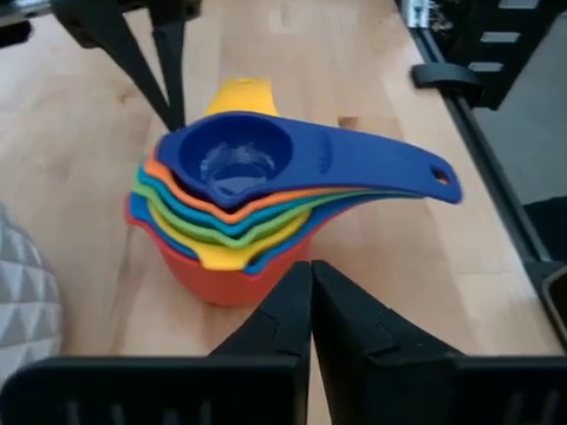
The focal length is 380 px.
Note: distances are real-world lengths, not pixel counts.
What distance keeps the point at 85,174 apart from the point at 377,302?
0.226 metres

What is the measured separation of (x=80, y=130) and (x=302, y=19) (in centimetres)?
23.6

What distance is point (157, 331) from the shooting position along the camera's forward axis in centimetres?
18.5

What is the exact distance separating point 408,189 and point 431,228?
0.301 feet

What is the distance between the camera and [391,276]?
21.0 cm

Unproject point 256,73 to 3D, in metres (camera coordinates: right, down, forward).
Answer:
(-0.022, -0.115, 0.318)

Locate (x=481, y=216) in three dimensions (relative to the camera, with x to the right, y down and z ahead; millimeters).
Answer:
(122, 3, 238)

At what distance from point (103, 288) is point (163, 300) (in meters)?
0.033

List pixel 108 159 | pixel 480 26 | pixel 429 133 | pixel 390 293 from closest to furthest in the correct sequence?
pixel 390 293
pixel 108 159
pixel 429 133
pixel 480 26

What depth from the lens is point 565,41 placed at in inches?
75.06

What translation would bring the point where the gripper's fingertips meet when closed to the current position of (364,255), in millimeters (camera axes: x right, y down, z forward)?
(38, 4, 108)

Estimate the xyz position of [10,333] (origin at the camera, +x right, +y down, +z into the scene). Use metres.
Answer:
(-0.098, 0.044, 0.133)

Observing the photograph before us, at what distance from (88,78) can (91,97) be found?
2.6cm

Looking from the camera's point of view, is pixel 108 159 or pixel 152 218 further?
pixel 108 159

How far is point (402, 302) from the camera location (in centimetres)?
20.1

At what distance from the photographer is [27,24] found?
8.27 inches

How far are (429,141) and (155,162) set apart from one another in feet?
0.661

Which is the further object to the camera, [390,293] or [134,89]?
[134,89]

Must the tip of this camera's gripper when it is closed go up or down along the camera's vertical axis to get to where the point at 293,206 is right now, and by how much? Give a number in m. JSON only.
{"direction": "up", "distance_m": 0.023}

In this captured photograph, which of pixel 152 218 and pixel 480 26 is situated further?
pixel 480 26

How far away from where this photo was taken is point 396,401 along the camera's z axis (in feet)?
0.159

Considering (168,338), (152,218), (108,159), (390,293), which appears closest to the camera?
(152,218)

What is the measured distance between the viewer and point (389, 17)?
0.388 meters

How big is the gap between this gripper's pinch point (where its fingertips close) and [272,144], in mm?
80

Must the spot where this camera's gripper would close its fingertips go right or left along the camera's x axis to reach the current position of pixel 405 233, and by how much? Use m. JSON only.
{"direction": "right", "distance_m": 0.065}

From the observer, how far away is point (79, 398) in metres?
0.035

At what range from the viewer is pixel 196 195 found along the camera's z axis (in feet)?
0.479
